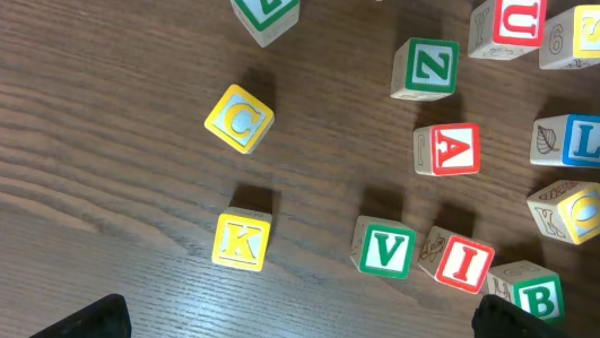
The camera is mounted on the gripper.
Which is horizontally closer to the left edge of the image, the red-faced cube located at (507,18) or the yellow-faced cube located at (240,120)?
the yellow-faced cube
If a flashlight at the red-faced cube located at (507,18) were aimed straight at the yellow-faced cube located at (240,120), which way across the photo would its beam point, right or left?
left
